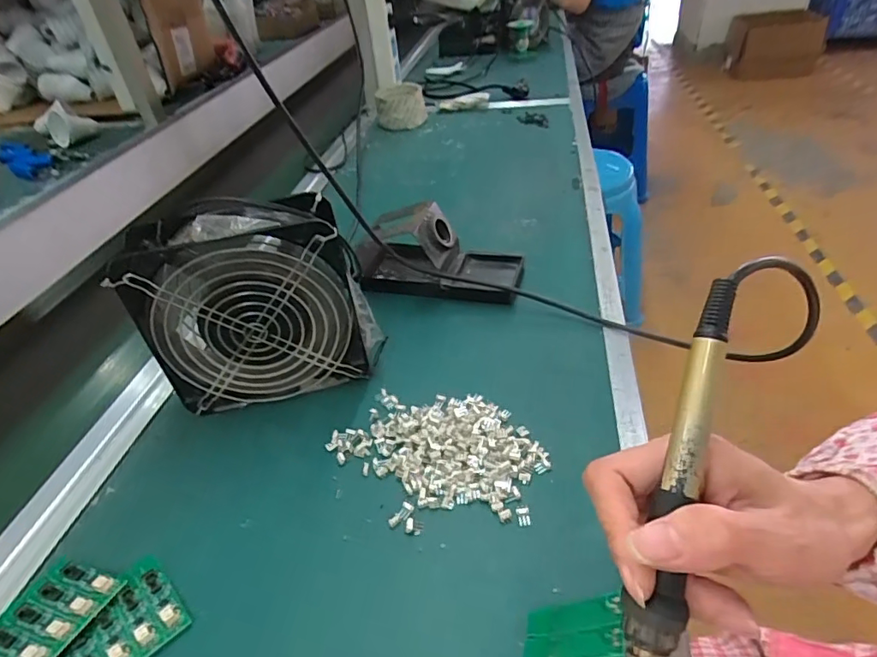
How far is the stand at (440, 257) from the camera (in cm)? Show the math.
Endpoints: (355, 248), (524, 265)
True span ~ 17.0 cm
Apparent span = sqrt((524 - 355)**2 + (265 - 248)**2) = 170 px
Focal length ~ 520 px
Distance from the camera = focal length * true span / apparent span = 520 * 17.0 / 170 = 52.0 cm
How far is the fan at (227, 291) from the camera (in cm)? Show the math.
Endpoints: (140, 335), (354, 254)
True span ~ 17.4 cm
Apparent span = sqrt((354 - 140)**2 + (335 - 254)**2) = 229 px
Distance from the camera = focal length * true span / apparent span = 520 * 17.4 / 229 = 39.5 cm
